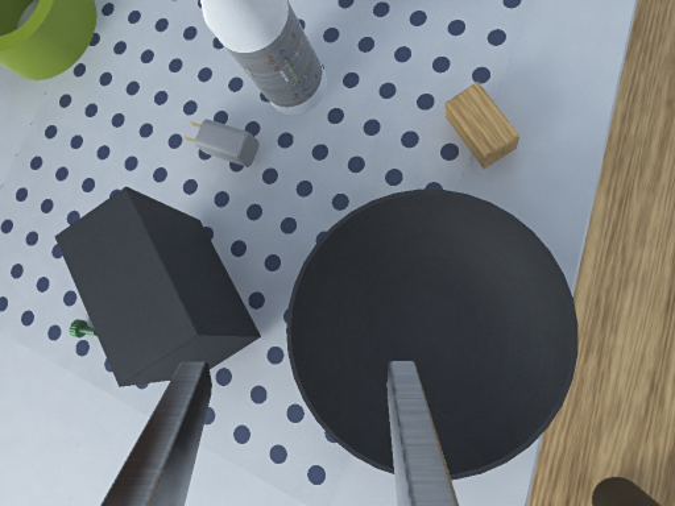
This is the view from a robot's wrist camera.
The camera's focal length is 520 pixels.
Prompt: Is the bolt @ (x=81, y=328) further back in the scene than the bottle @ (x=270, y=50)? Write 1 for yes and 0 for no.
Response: 1

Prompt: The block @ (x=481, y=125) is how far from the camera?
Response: 34.7 centimetres.

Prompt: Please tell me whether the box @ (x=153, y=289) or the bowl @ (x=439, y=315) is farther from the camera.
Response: The bowl.

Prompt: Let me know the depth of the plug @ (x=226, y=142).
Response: 39.2 centimetres.

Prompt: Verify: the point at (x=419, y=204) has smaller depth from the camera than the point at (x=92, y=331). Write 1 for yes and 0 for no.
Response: 1

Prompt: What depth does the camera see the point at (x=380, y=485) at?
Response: 35.0 centimetres.

